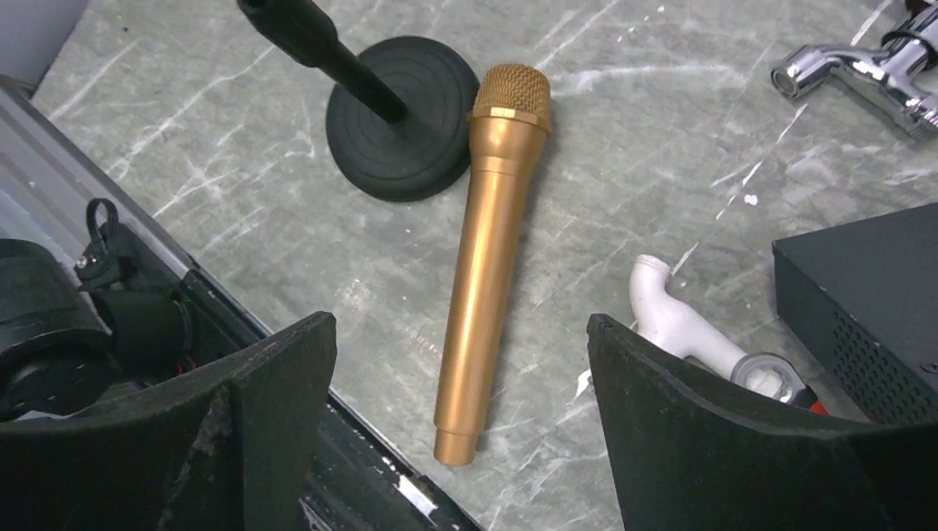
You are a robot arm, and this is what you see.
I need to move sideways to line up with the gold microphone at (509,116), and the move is 23 mm right.
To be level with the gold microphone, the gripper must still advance 150 mm.
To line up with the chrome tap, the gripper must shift right.
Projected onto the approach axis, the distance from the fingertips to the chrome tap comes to 152 mm.
